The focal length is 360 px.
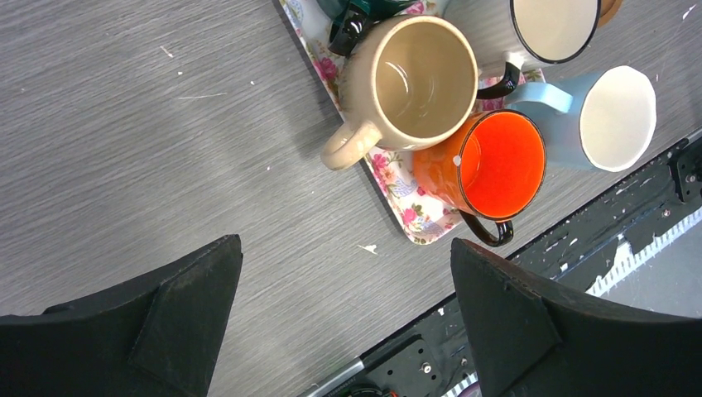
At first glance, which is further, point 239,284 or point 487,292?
point 239,284

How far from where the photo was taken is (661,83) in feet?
1.473

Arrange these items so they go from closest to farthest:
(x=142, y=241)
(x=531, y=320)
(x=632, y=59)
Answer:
(x=531, y=320)
(x=142, y=241)
(x=632, y=59)

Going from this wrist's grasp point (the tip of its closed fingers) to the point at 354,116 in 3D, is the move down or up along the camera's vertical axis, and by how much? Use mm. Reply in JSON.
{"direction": "up", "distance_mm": 81}

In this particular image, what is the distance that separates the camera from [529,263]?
0.430 meters

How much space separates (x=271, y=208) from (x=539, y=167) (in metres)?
0.233

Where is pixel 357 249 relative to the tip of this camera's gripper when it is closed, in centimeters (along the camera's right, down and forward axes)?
(0.9, 3.1, 20.7)

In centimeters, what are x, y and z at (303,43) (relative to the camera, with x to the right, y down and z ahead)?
(-3.9, -12.9, 29.3)

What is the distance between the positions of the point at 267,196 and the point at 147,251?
0.356ft

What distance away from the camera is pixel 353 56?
0.838ft

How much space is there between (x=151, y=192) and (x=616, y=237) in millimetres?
545

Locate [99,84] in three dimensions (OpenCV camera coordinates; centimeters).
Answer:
(-19.0, -8.8, 26.8)

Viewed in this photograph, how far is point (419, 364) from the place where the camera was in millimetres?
392

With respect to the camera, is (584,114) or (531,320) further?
(584,114)

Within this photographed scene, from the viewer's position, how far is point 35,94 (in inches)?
10.11

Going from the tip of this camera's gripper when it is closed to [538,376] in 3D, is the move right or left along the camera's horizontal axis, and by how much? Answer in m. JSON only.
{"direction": "right", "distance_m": 0.045}

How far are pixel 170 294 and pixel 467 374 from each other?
16.45 inches

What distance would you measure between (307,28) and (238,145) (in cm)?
11.7

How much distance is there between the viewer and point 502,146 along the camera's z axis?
325 millimetres

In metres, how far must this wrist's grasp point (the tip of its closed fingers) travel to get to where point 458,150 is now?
0.159

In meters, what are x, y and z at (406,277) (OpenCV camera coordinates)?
(0.059, 0.082, 0.380)

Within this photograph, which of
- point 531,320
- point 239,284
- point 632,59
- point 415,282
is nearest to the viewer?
point 531,320

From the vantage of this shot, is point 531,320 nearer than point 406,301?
Yes

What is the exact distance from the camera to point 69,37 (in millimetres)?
258

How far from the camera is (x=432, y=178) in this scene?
0.315 meters

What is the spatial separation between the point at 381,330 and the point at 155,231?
241mm

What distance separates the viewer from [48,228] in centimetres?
27.3
